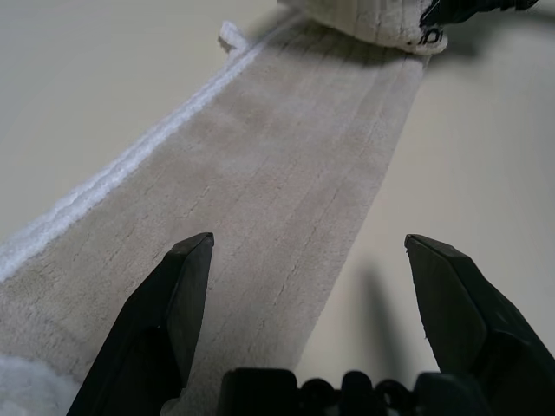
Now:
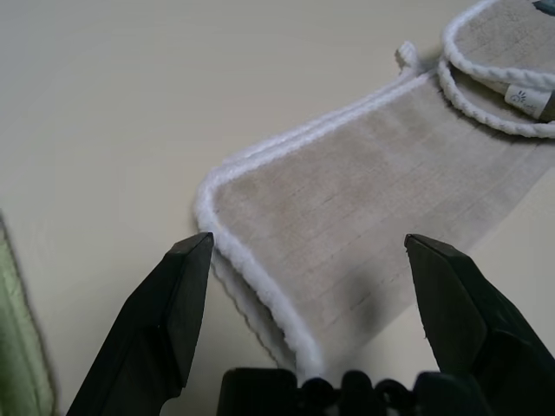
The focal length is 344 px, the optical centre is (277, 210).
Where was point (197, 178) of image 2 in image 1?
out of view
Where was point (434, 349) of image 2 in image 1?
on the gripper
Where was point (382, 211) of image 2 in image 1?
[231, 240]
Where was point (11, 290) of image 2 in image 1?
out of view
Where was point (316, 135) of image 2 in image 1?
[128, 169]
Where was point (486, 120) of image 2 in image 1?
[326, 84]
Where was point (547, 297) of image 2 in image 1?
hidden
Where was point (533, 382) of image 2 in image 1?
on the gripper
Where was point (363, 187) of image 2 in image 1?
[200, 217]
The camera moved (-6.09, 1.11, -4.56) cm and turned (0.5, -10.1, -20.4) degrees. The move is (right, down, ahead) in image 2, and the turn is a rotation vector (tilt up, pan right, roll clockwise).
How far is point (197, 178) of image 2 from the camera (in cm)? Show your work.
Match in image 1: out of view, so can't triangulate
Depth by eye ≈ 20.7 cm
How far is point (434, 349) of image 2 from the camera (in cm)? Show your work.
Match in image 1: it moves with the camera, so can't triangulate
Depth by eye ≈ 9.8 cm
